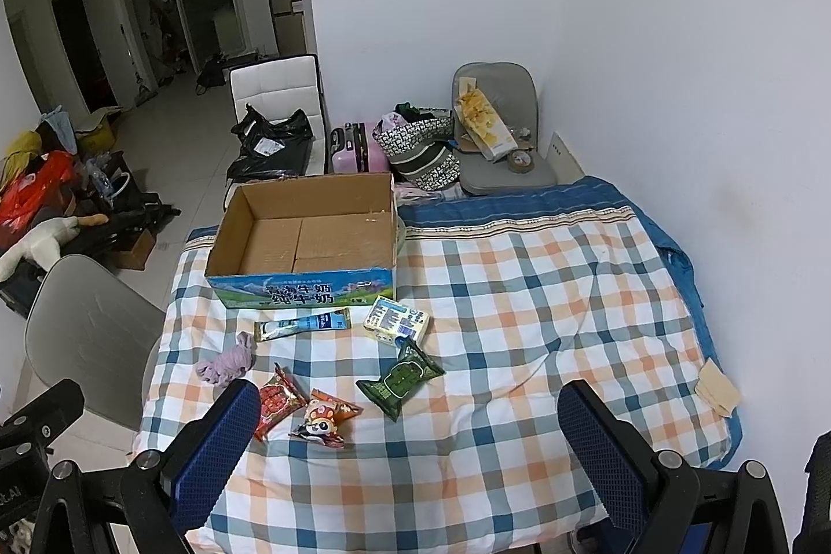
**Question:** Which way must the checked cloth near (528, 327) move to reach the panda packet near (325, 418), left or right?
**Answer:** left

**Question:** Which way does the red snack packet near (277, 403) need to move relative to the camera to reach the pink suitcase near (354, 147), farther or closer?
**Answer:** farther

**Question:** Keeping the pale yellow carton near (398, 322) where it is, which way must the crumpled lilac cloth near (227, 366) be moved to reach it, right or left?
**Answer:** right

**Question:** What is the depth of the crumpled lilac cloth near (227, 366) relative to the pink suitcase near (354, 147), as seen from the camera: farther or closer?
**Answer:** closer

